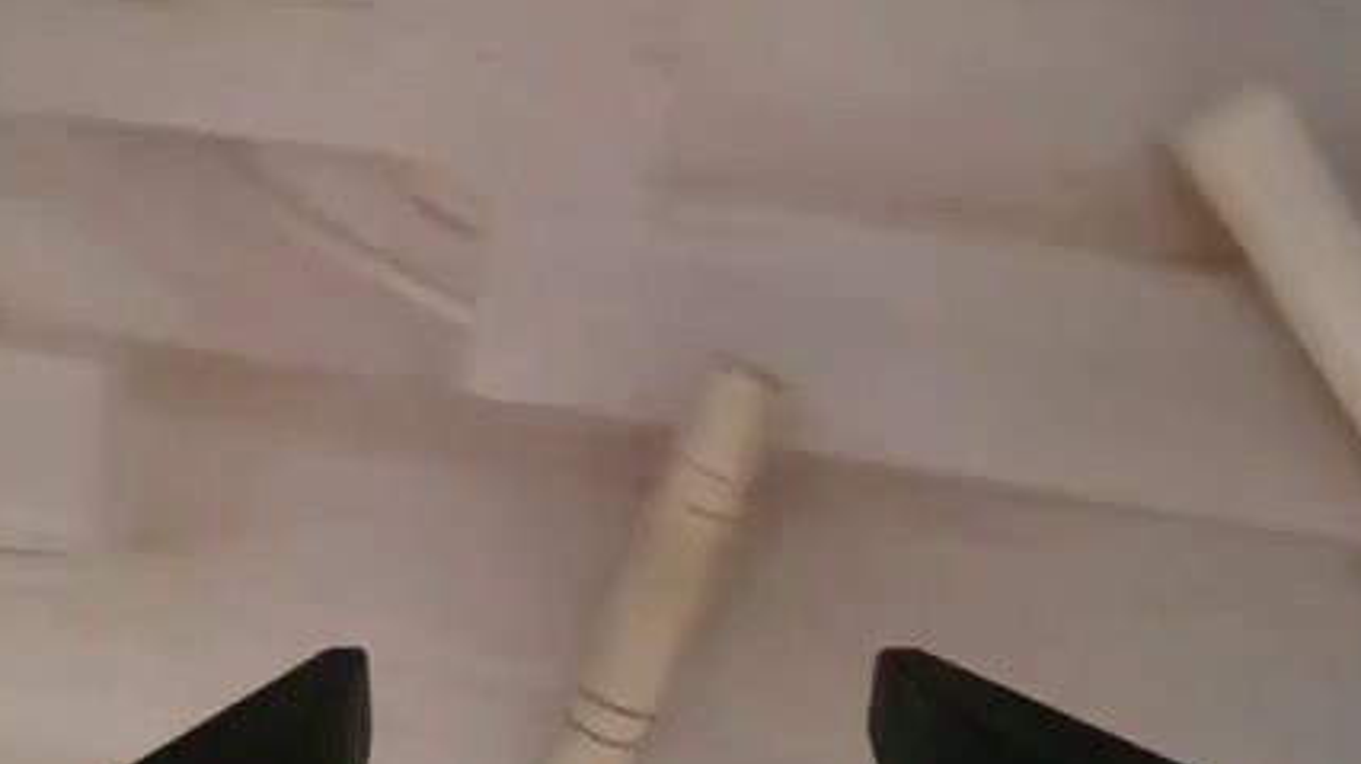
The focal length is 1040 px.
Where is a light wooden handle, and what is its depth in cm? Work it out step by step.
Pixel: (701, 493)
Edge pixels: (619, 573), (705, 609)
Span in the image = √((705 - 619)² + (609 - 573)²) = 93 px
True span ≈ 1.8 cm
Distance = focal length × true span / span in the image = 1040 × 1.8 / 93 = 20.1 cm
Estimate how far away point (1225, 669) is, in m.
0.20
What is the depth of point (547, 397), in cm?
21.5
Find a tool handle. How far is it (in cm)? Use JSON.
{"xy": [1253, 161], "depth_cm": 17.8}
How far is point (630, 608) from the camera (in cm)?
20.4
